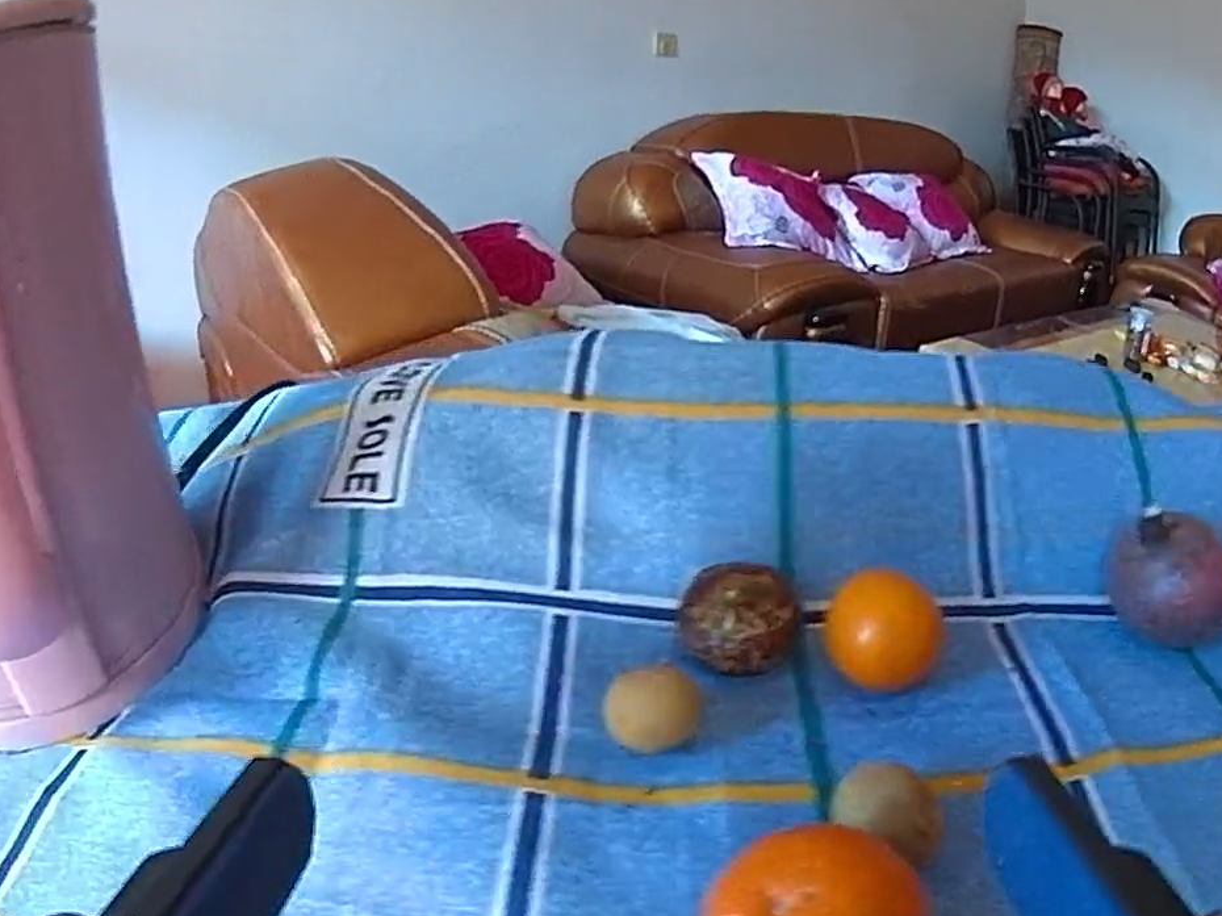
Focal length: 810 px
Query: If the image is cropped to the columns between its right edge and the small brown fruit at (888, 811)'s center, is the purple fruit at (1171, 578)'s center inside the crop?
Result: Yes.
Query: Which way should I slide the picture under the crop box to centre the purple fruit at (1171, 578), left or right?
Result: Left.
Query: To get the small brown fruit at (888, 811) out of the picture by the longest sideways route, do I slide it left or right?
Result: Left.
